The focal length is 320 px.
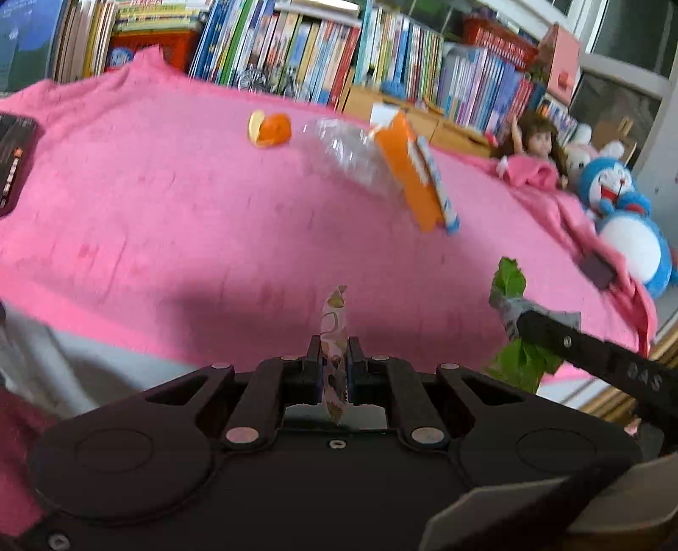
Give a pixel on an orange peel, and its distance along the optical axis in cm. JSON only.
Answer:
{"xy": [271, 129], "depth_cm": 36.1}

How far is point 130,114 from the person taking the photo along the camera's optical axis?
359 mm

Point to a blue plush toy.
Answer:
(623, 203)

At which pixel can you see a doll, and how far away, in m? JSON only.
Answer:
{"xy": [534, 143], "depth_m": 0.633}

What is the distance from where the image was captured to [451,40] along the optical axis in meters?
0.674

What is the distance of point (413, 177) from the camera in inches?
12.76

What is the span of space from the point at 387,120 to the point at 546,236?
0.406 meters

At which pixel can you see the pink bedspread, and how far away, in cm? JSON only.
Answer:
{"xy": [169, 203], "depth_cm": 23.3}

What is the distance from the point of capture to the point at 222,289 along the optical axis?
7.50 inches

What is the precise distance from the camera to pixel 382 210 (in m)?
0.338

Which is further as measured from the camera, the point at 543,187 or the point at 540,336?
the point at 543,187

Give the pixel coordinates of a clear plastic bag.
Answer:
[343, 148]

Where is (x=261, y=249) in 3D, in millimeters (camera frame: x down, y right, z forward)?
(-13, -54, 226)

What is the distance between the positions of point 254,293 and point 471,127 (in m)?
0.788

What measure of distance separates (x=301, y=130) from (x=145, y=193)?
0.315 meters

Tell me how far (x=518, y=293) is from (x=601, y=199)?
0.561 meters

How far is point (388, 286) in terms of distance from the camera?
0.237 metres

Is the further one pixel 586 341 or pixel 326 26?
pixel 326 26

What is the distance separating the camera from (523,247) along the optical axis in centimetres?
41.3

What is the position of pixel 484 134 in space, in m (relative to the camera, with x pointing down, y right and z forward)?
(-0.363, 0.401, 0.743)

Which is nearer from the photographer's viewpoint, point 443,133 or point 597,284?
point 597,284

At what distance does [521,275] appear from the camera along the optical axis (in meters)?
0.205
